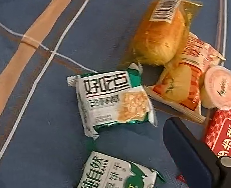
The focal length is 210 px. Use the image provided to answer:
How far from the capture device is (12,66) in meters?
0.205

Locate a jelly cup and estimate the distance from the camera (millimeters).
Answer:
(221,88), 191 millimeters

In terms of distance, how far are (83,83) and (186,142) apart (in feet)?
0.382

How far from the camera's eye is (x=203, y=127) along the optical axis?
0.211 m

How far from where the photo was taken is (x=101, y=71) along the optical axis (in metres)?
0.217

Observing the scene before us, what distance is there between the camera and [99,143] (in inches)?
7.57

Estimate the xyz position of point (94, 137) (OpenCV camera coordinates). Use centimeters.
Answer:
(-1.9, 4.0, 18.7)

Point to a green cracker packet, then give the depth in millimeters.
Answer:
(114,99), 185 millimeters

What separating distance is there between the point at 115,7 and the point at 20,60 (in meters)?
0.138

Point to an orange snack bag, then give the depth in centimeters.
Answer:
[183, 88], 18.8 centimeters

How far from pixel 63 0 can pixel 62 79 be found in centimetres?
11.5

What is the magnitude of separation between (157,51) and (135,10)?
91 millimetres

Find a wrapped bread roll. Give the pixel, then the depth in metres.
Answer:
[161, 32], 0.191 metres

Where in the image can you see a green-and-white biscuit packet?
(118, 186)

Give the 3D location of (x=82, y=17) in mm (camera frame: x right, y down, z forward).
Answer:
(-39, -95, 239)

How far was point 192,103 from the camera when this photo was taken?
0.186 metres

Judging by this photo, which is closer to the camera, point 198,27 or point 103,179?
point 103,179

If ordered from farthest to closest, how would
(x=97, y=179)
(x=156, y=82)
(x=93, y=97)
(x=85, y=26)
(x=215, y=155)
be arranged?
(x=85, y=26) → (x=156, y=82) → (x=93, y=97) → (x=97, y=179) → (x=215, y=155)

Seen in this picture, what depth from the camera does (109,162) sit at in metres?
0.166

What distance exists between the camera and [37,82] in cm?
20.4

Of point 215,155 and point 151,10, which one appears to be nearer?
point 215,155

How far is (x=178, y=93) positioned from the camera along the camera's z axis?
0.621ft

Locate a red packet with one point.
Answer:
(228, 136)
